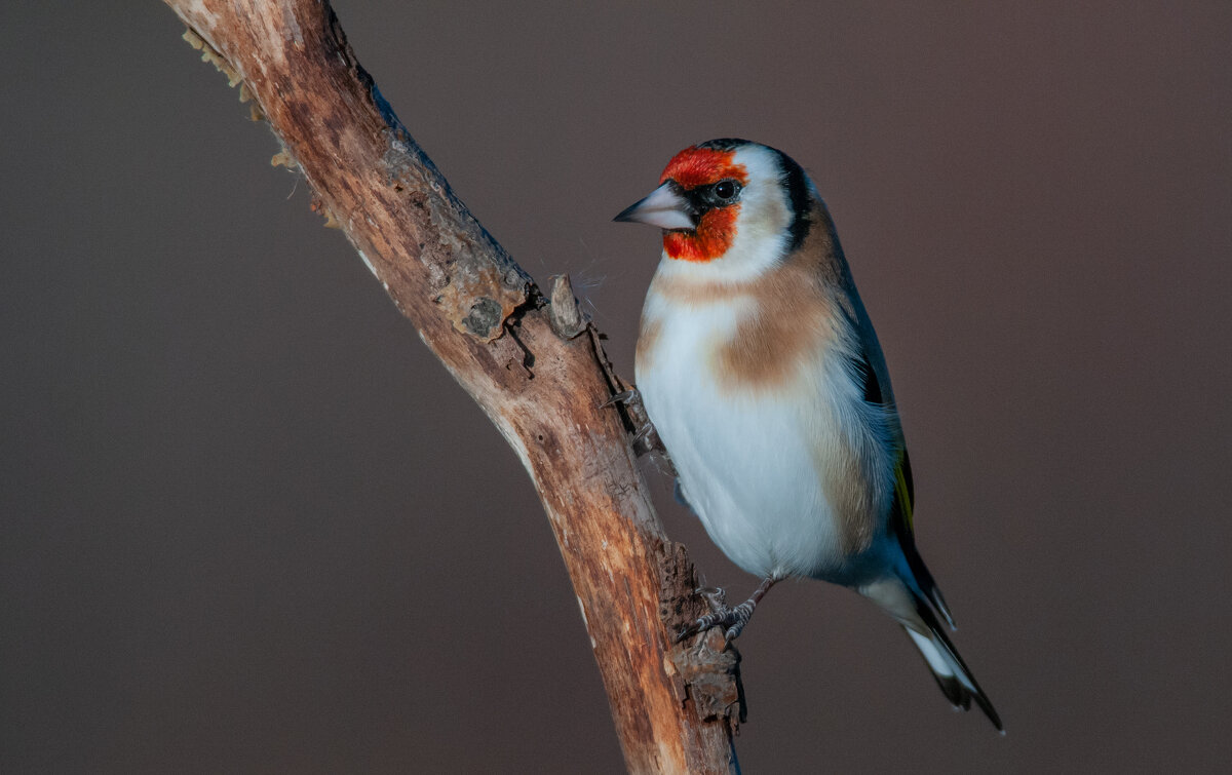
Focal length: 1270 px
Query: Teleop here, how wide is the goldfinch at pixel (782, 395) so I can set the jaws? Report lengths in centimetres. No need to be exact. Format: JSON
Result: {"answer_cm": 4}
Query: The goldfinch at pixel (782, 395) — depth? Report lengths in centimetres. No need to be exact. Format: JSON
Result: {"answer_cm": 22}
